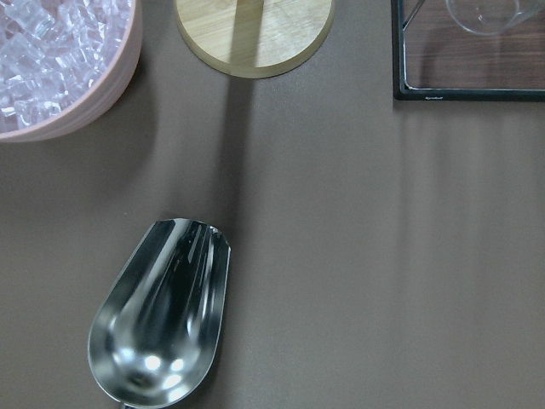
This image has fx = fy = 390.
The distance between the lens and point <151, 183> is 14.0 in.
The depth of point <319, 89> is 14.4 in.
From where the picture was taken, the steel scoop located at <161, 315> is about 12.5 in away.
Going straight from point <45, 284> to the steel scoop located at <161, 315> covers 4.6 in.
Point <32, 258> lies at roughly 13.7 in from the camera.
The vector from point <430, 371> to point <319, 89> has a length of 10.6 in.
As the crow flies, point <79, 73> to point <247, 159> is 5.9 in.
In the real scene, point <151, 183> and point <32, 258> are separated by 4.8 in, point to point.
